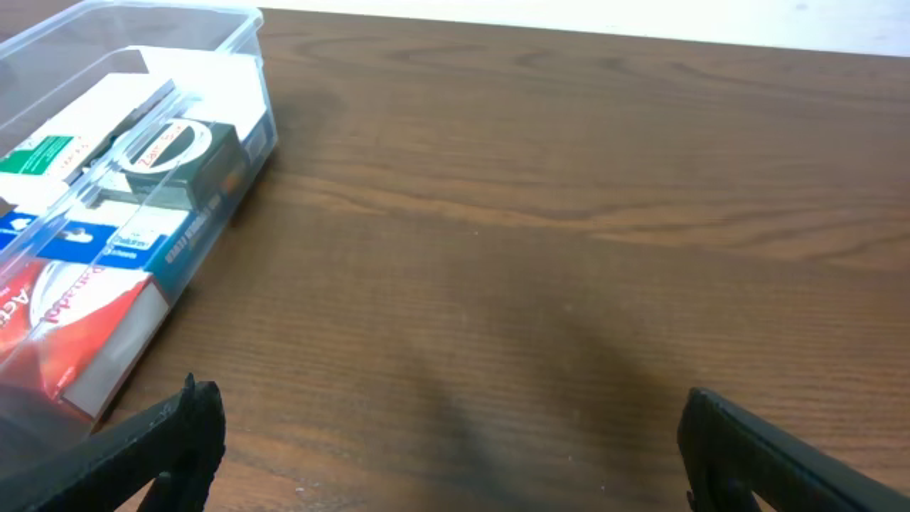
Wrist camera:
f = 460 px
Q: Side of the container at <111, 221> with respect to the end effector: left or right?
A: left
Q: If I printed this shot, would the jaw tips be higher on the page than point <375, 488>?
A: yes
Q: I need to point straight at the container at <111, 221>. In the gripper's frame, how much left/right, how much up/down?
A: left 201 mm, then down 23 mm
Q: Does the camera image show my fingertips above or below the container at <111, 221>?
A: below
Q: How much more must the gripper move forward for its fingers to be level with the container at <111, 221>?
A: 180 mm
